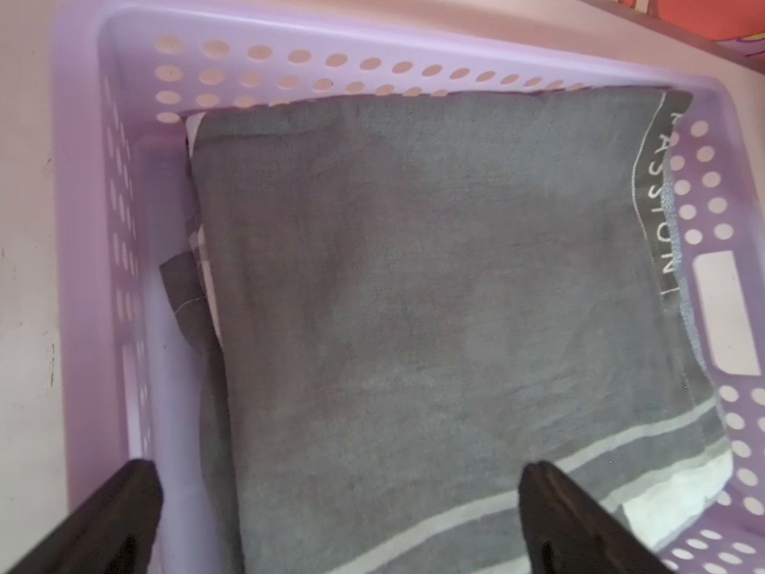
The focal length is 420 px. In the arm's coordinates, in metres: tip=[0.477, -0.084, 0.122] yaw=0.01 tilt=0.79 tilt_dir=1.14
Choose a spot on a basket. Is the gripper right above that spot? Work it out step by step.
Basket: at (152, 57)
Spot straight below the gripper: (280, 444)
Gap right in the image: about -0.050 m
Gap up in the image: about 0.117 m
Image right, in the arm's axes = (cos(yaw), sin(yaw)) = (cos(0.01), sin(0.01)) = (1.000, 0.010)
Image up, in the arm's axes = (-sin(yaw), cos(yaw)) = (-0.010, 1.000)
Move = gap right * image right + gap up * image up = -0.050 * (1.000, 0.010) + 0.117 * (-0.010, 1.000) = (-0.051, 0.117) m
Goal = tip + move = (0.477, -0.084) + (-0.051, 0.117) = (0.426, 0.033) m
Length of the move = sqrt((-0.051)^2 + 0.117^2) = 0.128 m
Lined up (within 0.02 m)? 0.128 >= 0.02, so no
